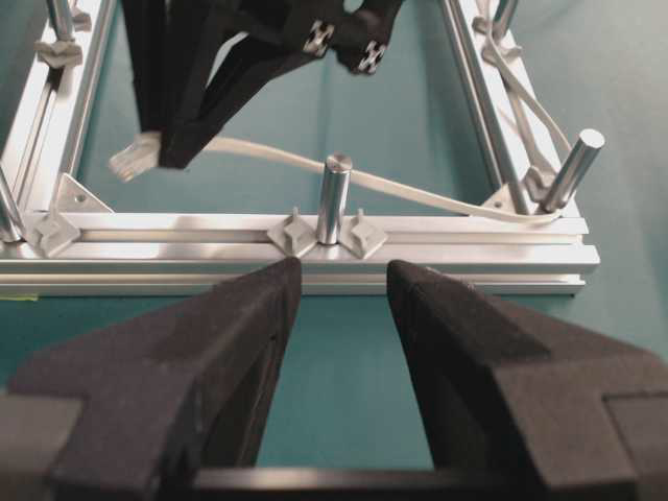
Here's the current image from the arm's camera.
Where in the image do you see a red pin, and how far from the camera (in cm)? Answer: I can't tell, because I don't see any red pin.
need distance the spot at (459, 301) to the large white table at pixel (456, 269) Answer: I don't see a large white table.
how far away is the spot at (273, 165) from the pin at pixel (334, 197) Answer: 10.1 cm
